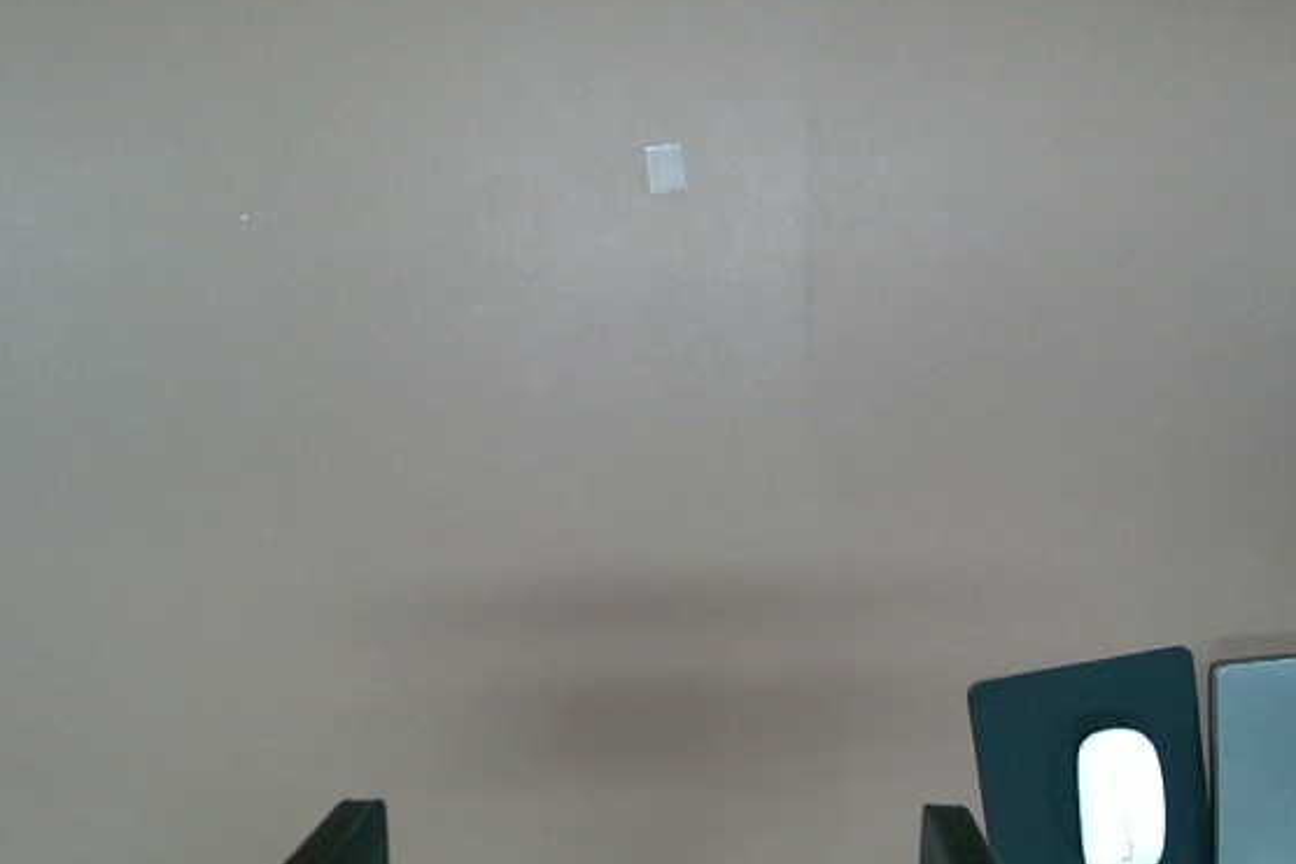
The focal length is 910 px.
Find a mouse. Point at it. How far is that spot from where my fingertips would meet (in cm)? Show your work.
Where the fingertips would meet: at (656, 824), depth: about 16.4 cm
Mouse: at (1122, 797), depth: about 63.1 cm
Ahead = object depth - fingertip depth = 63.1 - 16.4 = 46.7 cm
Right of the fingertips: about 29.8 cm
Down from the fingertips: about 15.9 cm
Straight-line distance = sqrt(ahead^2 + right^2 + down^2) = sqrt(46.7^2 + 29.8^2 + 15.9^2) = 57.6 cm
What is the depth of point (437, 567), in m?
0.624
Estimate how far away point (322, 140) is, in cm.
58.6
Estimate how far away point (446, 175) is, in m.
0.590
